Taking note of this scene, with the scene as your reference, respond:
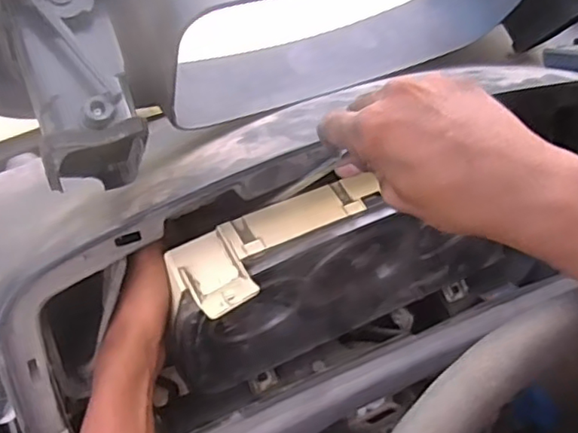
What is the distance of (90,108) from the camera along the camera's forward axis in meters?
0.327

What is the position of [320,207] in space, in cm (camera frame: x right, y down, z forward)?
(2.5, -0.8, 47.5)

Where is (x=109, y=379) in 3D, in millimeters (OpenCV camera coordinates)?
(-123, 111, 407)

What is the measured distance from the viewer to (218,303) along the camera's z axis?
1.378 ft

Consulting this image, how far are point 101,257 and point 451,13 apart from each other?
421 mm

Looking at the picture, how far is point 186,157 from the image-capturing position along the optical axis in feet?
1.497

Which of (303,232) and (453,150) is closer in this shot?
(453,150)

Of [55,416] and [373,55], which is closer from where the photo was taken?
[55,416]

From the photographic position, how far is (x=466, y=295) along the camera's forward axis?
25.98 inches

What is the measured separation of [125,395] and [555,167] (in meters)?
0.308

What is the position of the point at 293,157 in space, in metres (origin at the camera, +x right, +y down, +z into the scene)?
(0.003, -0.043, 0.424)

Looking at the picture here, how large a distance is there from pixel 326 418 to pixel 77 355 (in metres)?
0.203

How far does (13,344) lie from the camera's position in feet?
1.212

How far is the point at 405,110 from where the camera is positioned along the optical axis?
1.045 feet

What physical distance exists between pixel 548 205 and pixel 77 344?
354 millimetres

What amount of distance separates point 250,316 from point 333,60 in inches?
9.68

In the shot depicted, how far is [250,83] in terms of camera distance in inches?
20.42

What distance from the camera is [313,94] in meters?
0.522

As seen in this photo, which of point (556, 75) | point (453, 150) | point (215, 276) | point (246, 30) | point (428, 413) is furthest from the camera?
point (246, 30)

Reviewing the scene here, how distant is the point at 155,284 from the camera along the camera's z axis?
0.449 meters

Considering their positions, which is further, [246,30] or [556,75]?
[246,30]

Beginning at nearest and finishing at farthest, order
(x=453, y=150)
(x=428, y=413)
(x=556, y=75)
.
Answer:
(x=428, y=413)
(x=453, y=150)
(x=556, y=75)

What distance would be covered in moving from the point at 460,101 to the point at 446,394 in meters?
0.155
